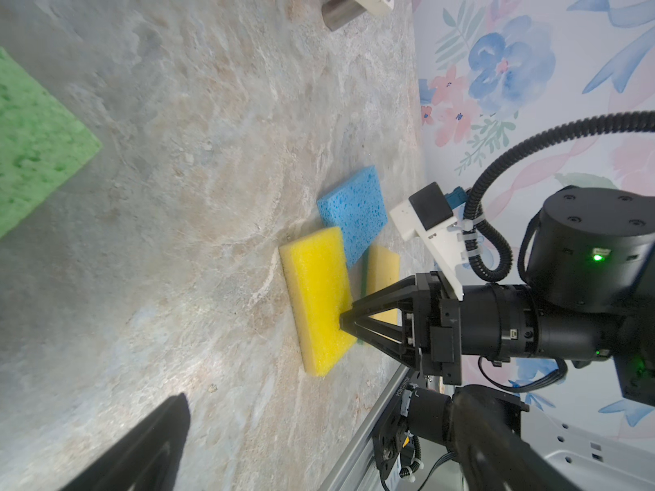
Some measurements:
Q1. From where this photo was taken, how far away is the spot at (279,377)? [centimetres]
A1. 22.7

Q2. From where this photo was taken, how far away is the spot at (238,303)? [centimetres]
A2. 19.7

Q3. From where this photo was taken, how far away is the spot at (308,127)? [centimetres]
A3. 27.0

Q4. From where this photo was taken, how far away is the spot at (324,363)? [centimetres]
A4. 24.9

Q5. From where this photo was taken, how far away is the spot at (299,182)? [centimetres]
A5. 25.7

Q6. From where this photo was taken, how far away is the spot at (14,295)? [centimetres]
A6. 10.9

